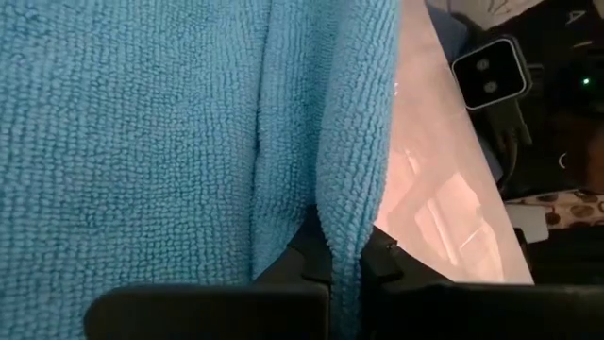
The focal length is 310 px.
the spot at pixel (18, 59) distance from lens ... 8.6 centimetres.
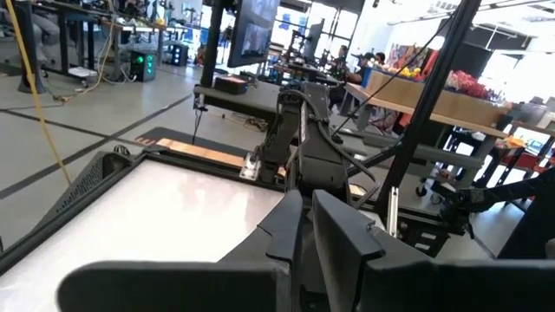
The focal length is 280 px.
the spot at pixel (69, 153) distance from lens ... 207.7 centimetres.
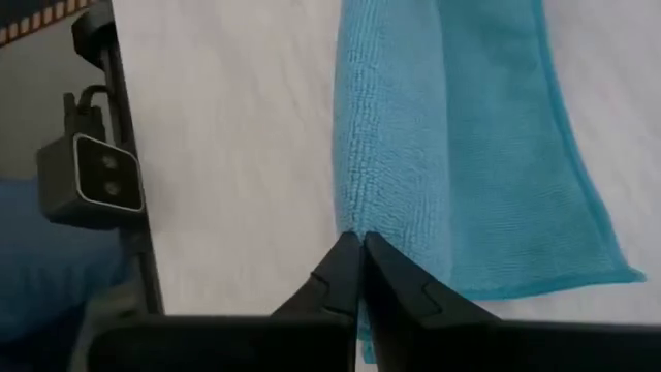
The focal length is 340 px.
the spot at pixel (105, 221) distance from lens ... 20.0 centimetres.
